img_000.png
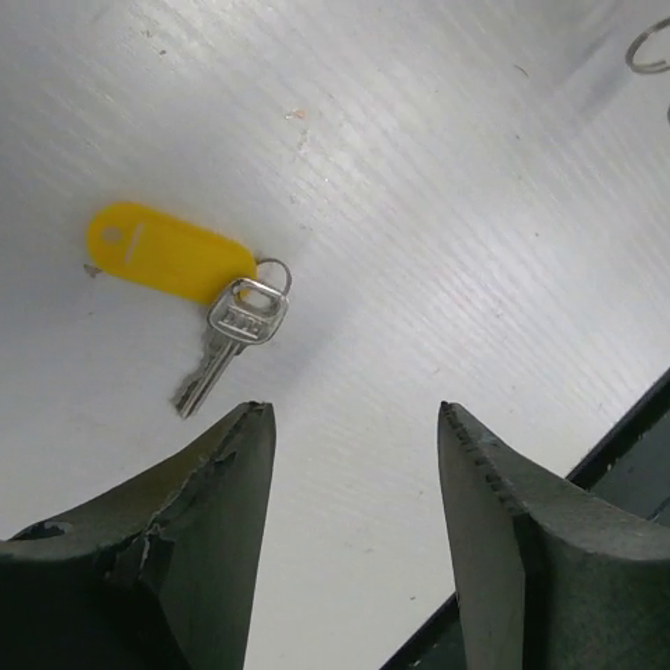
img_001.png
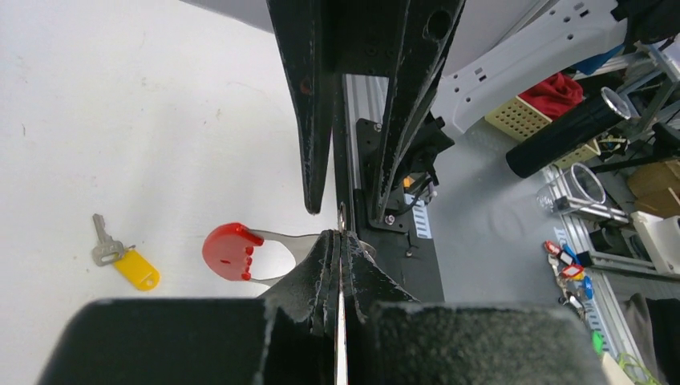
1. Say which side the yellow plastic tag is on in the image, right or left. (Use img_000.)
Left
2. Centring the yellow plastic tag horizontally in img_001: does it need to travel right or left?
Right
